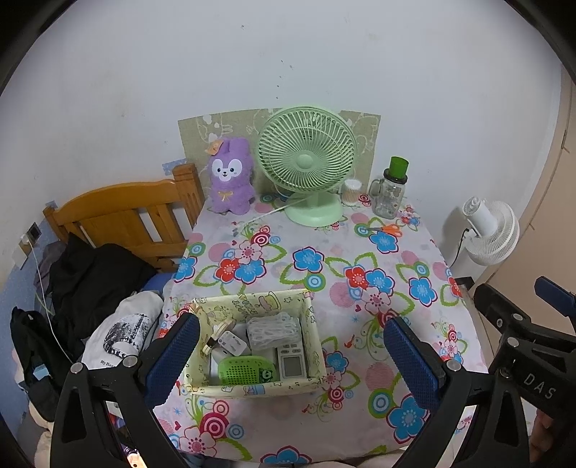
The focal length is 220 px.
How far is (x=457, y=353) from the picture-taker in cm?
33.4

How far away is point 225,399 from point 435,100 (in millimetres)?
934

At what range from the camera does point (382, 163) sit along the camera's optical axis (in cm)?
64.4

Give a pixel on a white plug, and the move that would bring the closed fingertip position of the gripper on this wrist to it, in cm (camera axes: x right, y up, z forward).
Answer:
[232, 342], offset (-9.1, -11.0, 19.2)

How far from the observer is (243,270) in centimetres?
50.3

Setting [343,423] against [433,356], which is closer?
[433,356]

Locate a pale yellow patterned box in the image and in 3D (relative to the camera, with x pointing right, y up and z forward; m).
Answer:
(252, 387), at (-0.049, -0.175, 0.244)

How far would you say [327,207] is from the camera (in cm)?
63.1

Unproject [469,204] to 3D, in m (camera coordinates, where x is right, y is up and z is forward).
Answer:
(0.689, 0.181, 0.626)

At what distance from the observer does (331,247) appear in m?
0.55

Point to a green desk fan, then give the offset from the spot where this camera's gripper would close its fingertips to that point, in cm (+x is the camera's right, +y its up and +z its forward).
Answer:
(308,162), offset (3.7, 21.5, 29.1)

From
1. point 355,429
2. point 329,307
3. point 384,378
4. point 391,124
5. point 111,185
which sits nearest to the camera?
point 355,429

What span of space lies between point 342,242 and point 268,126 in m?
0.34

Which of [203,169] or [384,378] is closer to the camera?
[384,378]

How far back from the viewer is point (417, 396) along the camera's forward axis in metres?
0.07

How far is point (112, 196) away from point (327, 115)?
777mm

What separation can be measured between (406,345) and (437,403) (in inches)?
1.27

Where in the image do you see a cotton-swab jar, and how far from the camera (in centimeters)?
(351,192), 63.6 centimeters

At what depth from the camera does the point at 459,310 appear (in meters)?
0.41

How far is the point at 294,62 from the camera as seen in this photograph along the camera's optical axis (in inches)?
16.43

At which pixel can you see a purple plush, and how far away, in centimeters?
(230, 178), 57.2 centimeters

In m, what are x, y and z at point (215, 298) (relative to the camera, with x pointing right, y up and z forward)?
(-0.123, -0.077, 0.341)
